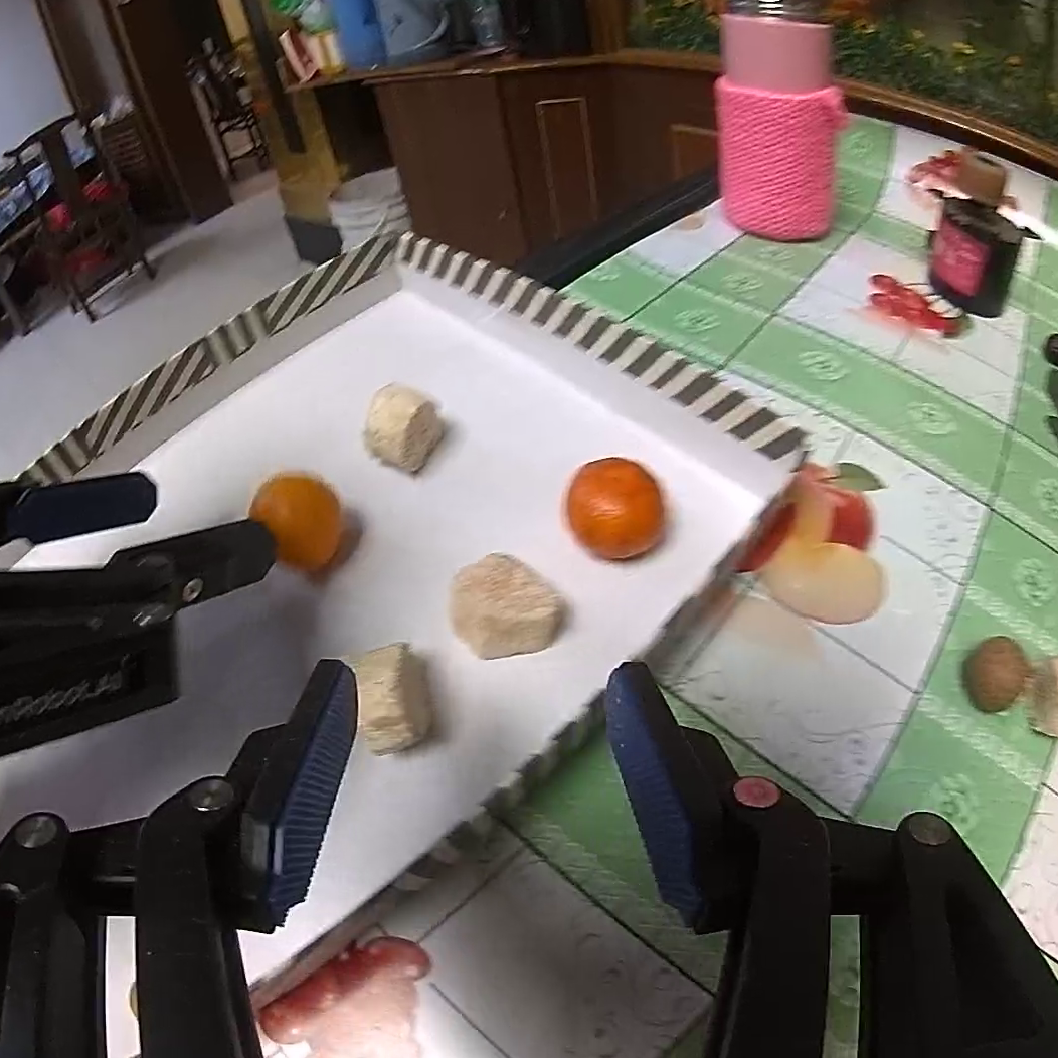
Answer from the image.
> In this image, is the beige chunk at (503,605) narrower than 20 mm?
no
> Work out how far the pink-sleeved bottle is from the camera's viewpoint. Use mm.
about 263 mm
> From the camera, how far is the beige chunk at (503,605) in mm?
about 174 mm
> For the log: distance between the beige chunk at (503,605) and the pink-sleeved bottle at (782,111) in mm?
about 315 mm
